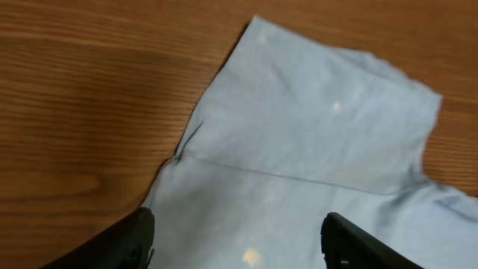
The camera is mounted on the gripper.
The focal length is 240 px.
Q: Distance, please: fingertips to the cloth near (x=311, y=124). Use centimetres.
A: ~13.4cm
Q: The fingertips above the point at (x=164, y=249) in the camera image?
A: yes
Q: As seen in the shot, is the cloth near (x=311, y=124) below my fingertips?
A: no
